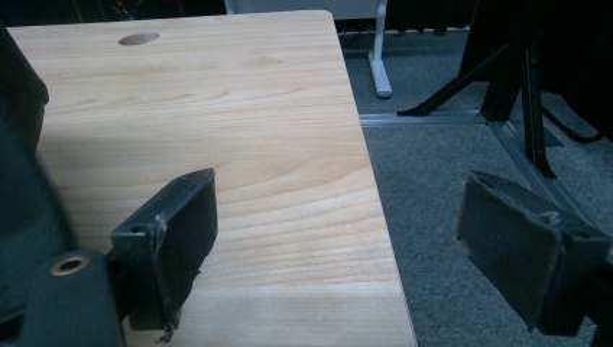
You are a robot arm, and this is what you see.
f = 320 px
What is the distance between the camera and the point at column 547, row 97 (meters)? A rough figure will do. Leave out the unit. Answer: 1.41
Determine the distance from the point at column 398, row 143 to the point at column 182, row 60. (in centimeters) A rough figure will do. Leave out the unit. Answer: 105
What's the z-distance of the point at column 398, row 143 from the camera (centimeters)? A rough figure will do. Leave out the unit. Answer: 126
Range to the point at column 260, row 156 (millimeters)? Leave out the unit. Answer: 205
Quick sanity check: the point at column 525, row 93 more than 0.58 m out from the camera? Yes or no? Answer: Yes
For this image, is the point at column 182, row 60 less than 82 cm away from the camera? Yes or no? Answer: Yes
